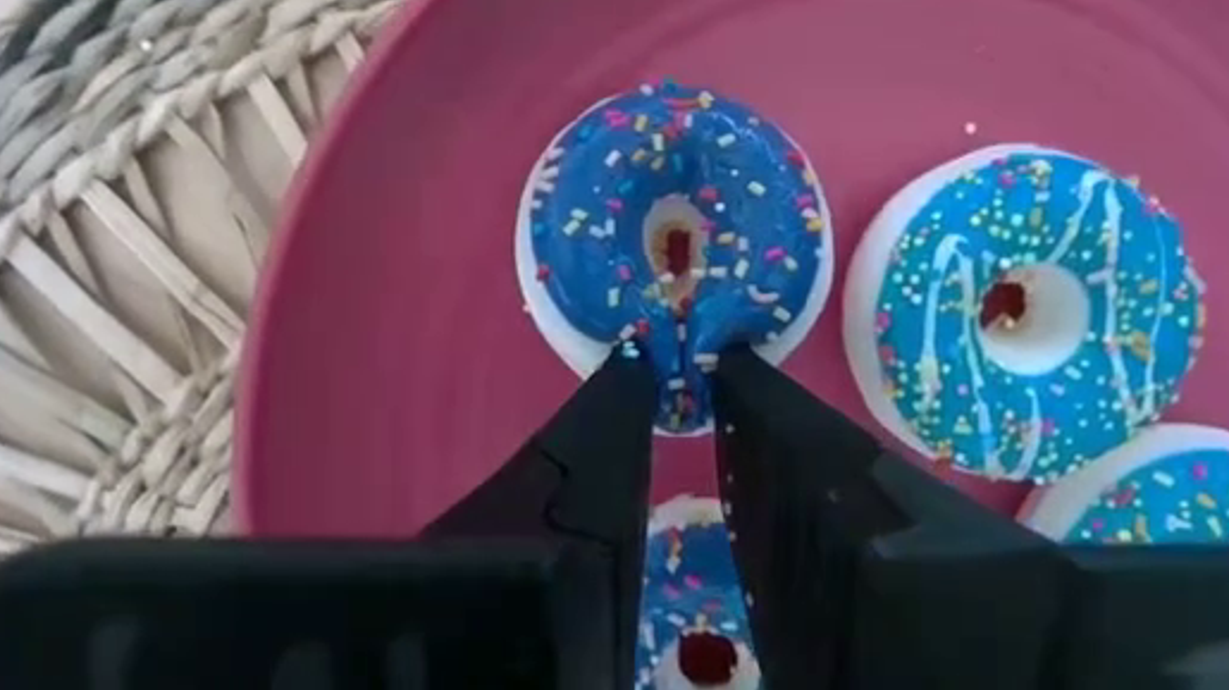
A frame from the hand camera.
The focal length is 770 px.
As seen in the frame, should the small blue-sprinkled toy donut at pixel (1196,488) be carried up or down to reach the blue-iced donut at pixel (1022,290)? up
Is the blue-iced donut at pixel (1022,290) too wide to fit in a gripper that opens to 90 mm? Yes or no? No.
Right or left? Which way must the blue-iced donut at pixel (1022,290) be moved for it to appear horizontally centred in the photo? left
